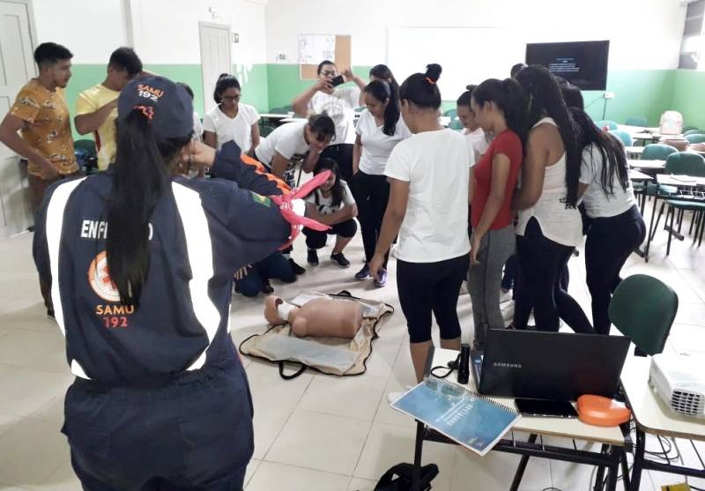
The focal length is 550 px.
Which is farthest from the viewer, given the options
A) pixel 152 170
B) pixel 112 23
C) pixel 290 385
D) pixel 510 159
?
pixel 112 23

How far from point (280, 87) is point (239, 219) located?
9.38m

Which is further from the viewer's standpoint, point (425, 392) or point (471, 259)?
point (471, 259)

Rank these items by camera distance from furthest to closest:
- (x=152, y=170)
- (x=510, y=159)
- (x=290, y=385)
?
(x=290, y=385) → (x=510, y=159) → (x=152, y=170)

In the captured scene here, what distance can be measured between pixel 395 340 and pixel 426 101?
1611mm

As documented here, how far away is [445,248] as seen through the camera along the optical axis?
7.41ft

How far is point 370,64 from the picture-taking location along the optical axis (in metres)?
9.56

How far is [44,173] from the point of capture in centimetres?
336

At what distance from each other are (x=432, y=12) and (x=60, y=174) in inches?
285

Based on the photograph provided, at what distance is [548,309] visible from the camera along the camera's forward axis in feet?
8.71

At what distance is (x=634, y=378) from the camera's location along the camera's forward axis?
1700mm

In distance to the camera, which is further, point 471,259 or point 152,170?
point 471,259

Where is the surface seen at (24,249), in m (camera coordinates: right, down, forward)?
(-2.82, 0.03, 4.73)

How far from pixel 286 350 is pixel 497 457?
1274 mm

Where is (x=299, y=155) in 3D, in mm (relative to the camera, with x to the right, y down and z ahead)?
(-364, -613, 3750)

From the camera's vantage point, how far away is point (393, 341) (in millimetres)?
3283

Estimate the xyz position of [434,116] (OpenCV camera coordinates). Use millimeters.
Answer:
(327, -511, 2184)

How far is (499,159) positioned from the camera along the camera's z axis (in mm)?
2395

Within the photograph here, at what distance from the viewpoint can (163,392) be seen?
109 cm

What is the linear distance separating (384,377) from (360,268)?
1680 millimetres

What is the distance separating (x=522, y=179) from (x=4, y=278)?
12.4 ft

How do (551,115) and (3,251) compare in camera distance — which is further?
(3,251)

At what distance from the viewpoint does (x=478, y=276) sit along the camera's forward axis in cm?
269
